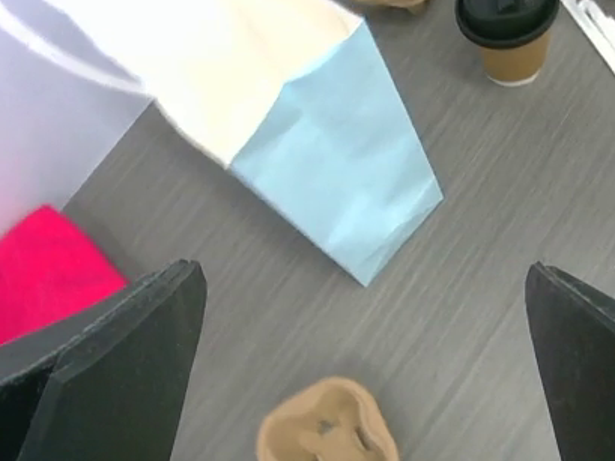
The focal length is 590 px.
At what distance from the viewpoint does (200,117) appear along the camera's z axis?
0.33 m

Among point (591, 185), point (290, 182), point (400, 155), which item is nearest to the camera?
point (290, 182)

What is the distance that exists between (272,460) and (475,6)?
16.02 inches

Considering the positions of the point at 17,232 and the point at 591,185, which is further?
the point at 17,232

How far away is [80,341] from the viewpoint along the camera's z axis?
96mm

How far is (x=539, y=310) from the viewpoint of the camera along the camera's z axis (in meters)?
0.13

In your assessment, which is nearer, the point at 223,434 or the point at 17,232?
the point at 223,434

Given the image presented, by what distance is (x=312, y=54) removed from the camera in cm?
31.3

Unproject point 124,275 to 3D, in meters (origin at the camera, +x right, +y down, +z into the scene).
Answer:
(-0.189, 0.046, 0.643)

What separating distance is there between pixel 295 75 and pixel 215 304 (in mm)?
328

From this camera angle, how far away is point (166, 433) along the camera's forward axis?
128 mm

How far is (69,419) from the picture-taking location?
0.09m

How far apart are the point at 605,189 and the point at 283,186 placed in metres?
0.30

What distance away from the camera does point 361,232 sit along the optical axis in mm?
461

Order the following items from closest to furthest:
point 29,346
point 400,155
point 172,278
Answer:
point 29,346
point 172,278
point 400,155

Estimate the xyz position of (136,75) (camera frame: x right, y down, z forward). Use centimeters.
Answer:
(-9.9, -9.1, 35.4)

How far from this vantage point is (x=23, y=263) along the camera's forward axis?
62.0cm

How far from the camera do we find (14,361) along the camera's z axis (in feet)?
0.29

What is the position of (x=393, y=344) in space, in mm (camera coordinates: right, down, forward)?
(75, 99, 515)

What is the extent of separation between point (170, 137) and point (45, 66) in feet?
0.47

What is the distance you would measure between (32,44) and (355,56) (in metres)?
0.39

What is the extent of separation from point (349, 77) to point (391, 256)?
0.791 feet

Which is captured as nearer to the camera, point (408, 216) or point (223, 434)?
point (408, 216)
